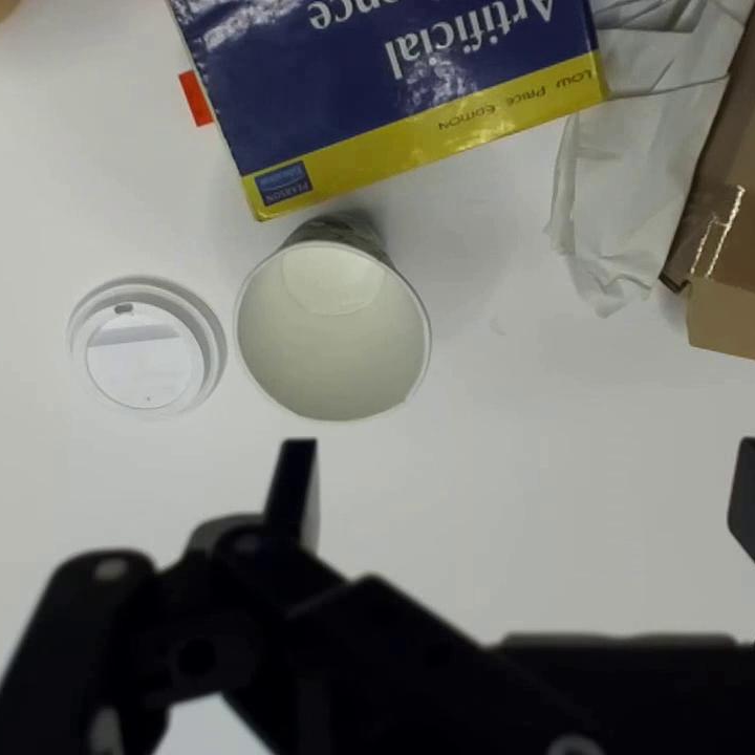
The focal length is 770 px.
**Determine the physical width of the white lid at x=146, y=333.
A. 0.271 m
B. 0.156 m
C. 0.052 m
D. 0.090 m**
D. 0.090 m

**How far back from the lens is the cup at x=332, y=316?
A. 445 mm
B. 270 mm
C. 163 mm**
A. 445 mm

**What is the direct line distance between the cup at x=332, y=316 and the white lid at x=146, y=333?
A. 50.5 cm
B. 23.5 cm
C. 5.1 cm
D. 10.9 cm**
D. 10.9 cm

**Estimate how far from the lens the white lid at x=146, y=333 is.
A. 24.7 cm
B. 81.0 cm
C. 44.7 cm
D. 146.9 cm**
C. 44.7 cm

